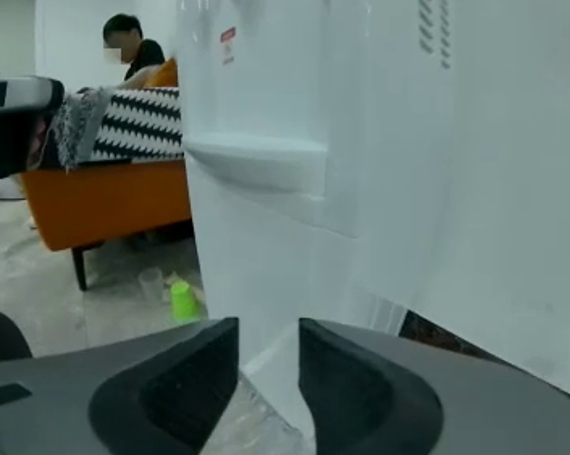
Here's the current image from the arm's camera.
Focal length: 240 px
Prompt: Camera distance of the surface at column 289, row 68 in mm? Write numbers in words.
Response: one hundred eighty-six millimetres

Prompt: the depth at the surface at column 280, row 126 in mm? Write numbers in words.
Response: two hundred seventeen millimetres

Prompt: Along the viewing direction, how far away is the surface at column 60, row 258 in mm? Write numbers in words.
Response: seven hundred forty-one millimetres

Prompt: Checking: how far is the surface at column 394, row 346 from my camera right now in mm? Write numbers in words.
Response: eighty-three millimetres

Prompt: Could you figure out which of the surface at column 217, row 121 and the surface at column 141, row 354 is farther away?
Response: the surface at column 217, row 121

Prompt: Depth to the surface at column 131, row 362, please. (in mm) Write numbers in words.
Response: sixty-two millimetres

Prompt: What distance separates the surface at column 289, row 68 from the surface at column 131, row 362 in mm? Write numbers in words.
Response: two hundred twenty-five millimetres

